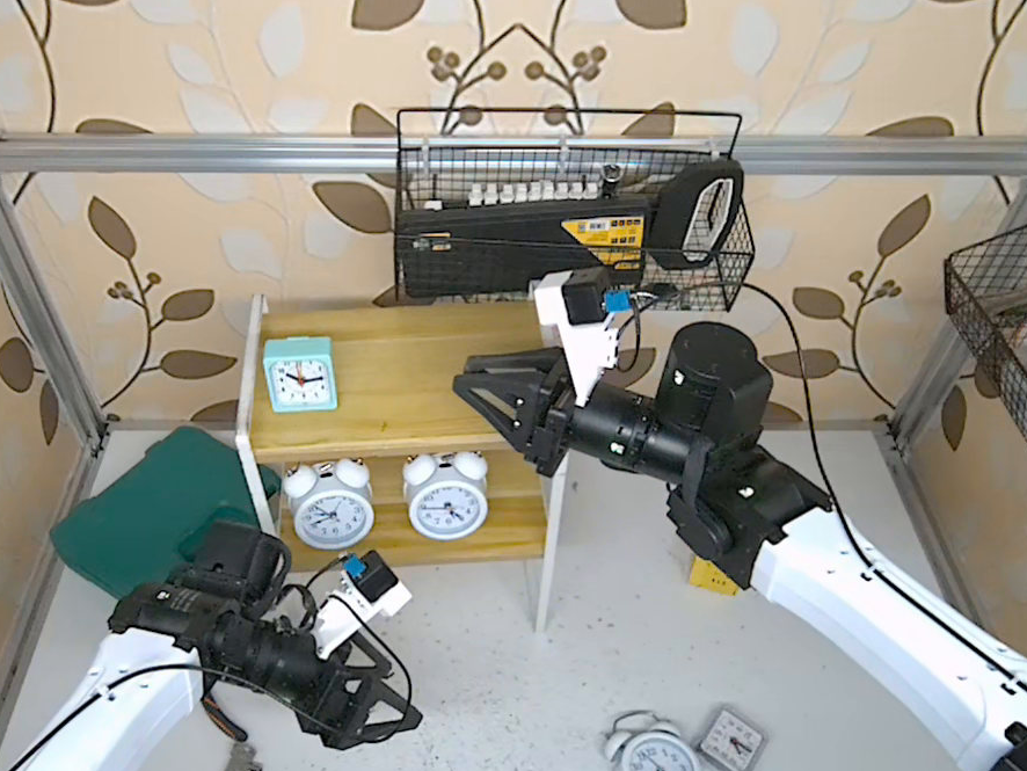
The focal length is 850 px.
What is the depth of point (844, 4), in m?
0.831
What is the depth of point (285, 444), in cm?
76.2
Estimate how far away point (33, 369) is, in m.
1.135
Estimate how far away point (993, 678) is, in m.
0.474
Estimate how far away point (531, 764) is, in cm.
91.3
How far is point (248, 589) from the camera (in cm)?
65.5
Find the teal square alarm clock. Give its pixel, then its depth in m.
(303, 371), 0.758 m
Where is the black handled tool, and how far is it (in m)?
(680, 197), 0.856 m
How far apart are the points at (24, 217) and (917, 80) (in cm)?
100.0
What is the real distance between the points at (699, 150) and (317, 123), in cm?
41.2
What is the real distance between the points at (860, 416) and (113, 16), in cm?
109.0
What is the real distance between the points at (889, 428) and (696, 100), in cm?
61.3
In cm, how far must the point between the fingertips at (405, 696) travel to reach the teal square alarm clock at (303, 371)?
30.5
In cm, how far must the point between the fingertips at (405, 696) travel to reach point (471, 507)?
20.9
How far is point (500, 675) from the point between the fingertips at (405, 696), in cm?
23.5
